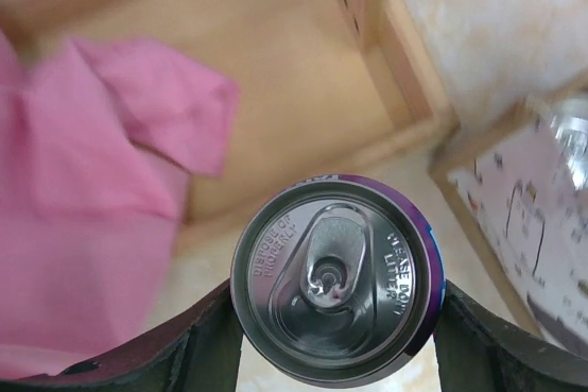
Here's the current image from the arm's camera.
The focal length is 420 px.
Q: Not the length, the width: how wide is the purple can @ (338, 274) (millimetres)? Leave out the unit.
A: 60
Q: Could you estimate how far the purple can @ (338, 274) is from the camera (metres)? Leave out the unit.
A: 0.117
